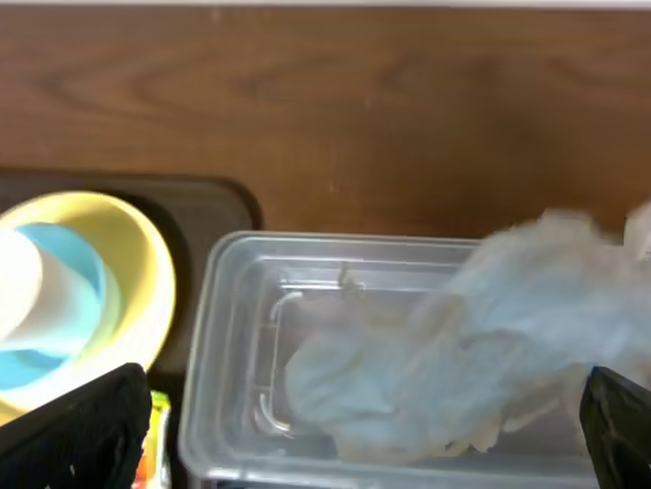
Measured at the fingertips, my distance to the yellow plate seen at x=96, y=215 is 14 inches.
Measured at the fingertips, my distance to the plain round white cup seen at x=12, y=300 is 11 inches.
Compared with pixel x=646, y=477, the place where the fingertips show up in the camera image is higher.
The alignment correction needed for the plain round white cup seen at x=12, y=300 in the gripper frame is 8 inches to the left and 3 inches down.
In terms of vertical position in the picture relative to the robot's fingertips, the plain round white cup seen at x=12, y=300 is further up.
